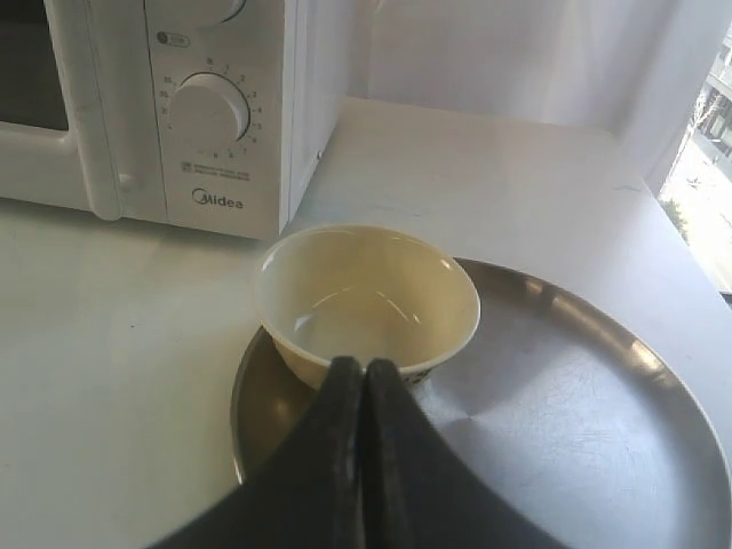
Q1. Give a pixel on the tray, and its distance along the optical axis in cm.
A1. (550, 412), 31.1 cm

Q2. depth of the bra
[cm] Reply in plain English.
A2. The camera can't see the bra from here.

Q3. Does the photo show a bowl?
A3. yes

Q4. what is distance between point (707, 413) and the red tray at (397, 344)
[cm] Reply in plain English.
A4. I can't answer that: there isn't a red tray in the photo.

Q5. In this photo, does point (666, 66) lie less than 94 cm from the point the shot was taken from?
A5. yes

